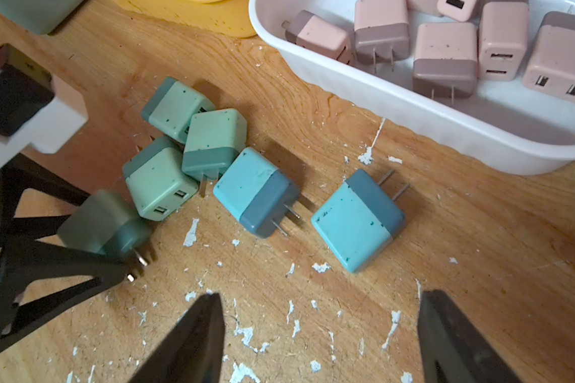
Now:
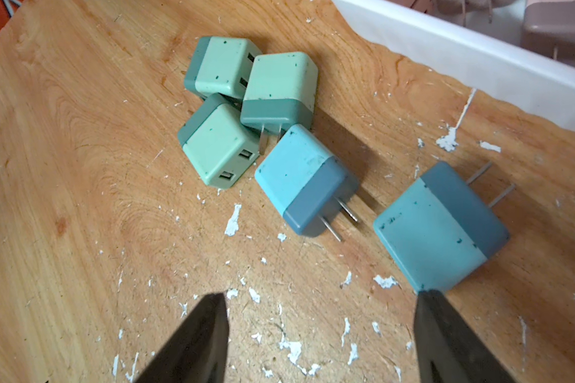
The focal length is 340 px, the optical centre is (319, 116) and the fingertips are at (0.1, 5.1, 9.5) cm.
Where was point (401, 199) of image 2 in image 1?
[331, 198]
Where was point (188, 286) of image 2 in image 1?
[147, 296]
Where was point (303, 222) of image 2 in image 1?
[256, 224]
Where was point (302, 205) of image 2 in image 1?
[254, 210]
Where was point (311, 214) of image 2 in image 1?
[263, 217]
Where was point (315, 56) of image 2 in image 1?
[264, 94]
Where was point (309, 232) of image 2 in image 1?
[262, 232]
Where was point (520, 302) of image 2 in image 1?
[416, 268]
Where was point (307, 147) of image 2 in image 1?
[258, 163]
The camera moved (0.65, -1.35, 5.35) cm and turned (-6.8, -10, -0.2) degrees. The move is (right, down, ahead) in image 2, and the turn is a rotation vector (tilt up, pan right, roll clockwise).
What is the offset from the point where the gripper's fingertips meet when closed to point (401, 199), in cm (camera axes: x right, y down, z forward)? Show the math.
Same point in image 1: (331, 198)
Lens distortion: small
Corrected for the turn = (331, 198) rotated by (6.8, 10, 0.2) degrees = (390, 158)
Parallax in y = 158 - 199 = -41 px
Pixels from centre = 158 - 116 = 42 px
Depth = (focal length * move down - pixels from centre * move ahead) / parallax = (340 * (-1.35) - 42 * 5.35) / (-41) = (-459 - 224.7) / (-41) = -683.7 / (-41) = 16.7 cm
Right of the camera: about 4.0 cm
Down from the camera: about 3.8 cm
From the fingertips = (right, down, depth) - fingertips = (4.0, 3.8, 16.7) - (0.1, 5.1, 9.5) = (3.9, -1.3, 7.2) cm
Between the fingers? no
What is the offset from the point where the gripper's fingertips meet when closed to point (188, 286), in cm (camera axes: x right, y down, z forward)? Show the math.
Same point in image 1: (147, 296)
Lens distortion: small
Corrected for the turn = (147, 296) rotated by (6.8, 10, 0.2) degrees = (222, 237)
Parallax in y = 237 - 286 = -49 px
Pixels from centre = 237 - 116 = 121 px
Depth = (focal length * move down - pixels from centre * move ahead) / parallax = (340 * (-1.35) - 121 * 5.35) / (-49) = (-459 - 647.35) / (-49) = -1106.35 / (-49) = 22.6 cm
Right of the camera: about -8.8 cm
Down from the camera: about 10.6 cm
From the fingertips = (right, down, depth) - fingertips = (-8.8, 10.6, 22.6) - (0.1, 5.1, 9.5) = (-8.9, 5.5, 13.1) cm
Between the fingers? no
